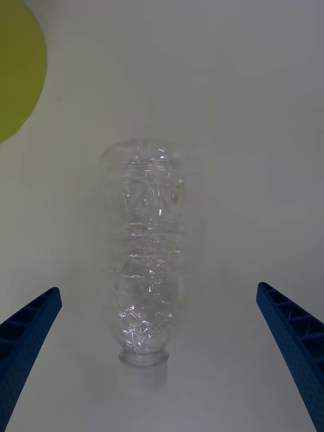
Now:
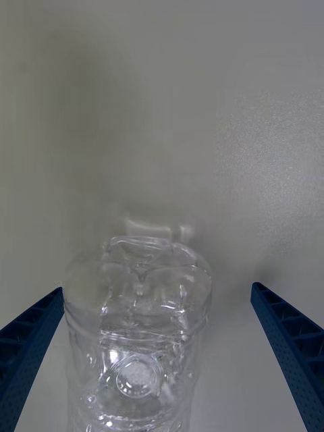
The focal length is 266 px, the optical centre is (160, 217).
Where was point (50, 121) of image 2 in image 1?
[93, 104]
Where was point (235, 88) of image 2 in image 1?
[195, 67]
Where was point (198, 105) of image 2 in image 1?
[176, 80]
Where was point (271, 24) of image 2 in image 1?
[208, 35]
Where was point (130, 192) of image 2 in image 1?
[140, 137]
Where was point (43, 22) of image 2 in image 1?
[92, 56]
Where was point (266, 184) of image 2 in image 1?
[222, 115]
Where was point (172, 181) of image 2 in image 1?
[165, 125]
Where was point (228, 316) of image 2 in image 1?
[212, 209]
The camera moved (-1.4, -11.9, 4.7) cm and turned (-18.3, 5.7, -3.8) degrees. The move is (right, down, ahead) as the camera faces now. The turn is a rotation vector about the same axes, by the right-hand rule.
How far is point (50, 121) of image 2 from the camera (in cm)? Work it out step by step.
In image 1: (93, 104)
Lens distortion: small
With the camera's turn undone = (93, 104) rotated by (18.3, -5.7, 3.8) degrees = (57, -31)
Disparity in y = -31 - 121 = -152 px
Pixels from centre = -31 - 217 = -248 px
Depth = (focal length * move down - pixels from centre * move ahead) / disparity = (266 * (-11.9) - (-248) * 4.7) / (-152) = (-3165.4 - (-1165.6)) / (-152) = -1999.8 / (-152) = 13.2 cm
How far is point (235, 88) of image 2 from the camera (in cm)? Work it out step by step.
In image 1: (195, 67)
Lens distortion: small
With the camera's turn undone = (195, 67) rotated by (18.3, -5.7, 3.8) degrees = (190, -69)
Disparity in y = -69 - 88 = -157 px
Pixels from centre = -69 - 217 = -286 px
Depth = (focal length * move down - pixels from centre * move ahead) / disparity = (266 * (-11.9) - (-286) * 4.7) / (-157) = (-3165.4 - (-1344.2)) / (-157) = -1821.2 / (-157) = 11.6 cm
